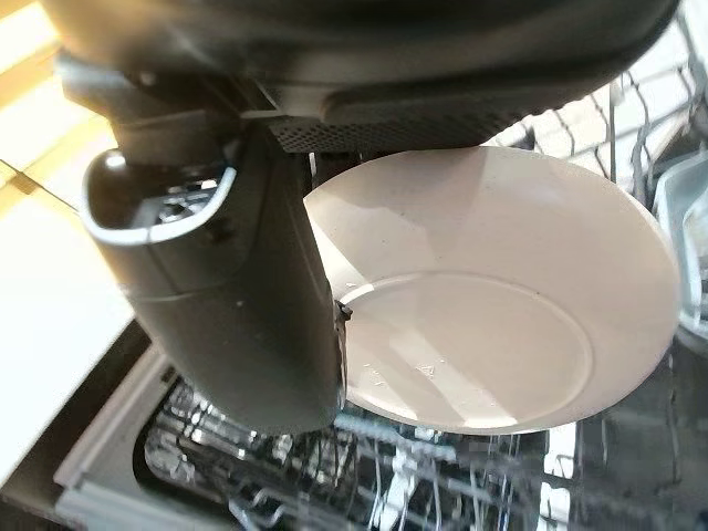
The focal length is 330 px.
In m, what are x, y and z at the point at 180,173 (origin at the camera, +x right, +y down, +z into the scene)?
(-0.028, -0.017, 0.054)

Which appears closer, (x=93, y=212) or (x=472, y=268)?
(x=93, y=212)

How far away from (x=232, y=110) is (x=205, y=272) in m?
0.026

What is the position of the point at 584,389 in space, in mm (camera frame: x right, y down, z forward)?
(76, 37, 111)

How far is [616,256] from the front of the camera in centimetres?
8.8

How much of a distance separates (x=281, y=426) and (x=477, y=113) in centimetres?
9.2

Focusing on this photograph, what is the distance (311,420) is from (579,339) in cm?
7.9

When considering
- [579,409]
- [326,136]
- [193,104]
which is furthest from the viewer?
[579,409]

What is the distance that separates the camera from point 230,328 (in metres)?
0.065

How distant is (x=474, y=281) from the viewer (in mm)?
83

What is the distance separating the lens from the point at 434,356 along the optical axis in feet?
0.399

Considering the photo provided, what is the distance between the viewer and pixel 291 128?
0.063 meters

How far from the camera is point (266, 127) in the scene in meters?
0.056

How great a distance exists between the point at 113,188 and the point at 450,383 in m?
0.122

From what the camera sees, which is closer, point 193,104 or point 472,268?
point 193,104

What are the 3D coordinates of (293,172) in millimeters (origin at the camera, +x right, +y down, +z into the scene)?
(-11, -19, 62)

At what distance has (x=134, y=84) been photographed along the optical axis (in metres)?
0.046

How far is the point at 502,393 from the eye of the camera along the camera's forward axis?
0.128 metres

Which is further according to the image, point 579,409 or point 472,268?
point 579,409

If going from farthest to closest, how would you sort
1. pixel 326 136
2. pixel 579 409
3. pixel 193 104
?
1. pixel 579 409
2. pixel 326 136
3. pixel 193 104

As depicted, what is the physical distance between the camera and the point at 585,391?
0.111 m

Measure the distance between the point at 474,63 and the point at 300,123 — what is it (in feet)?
0.098

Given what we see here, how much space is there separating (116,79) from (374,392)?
133mm
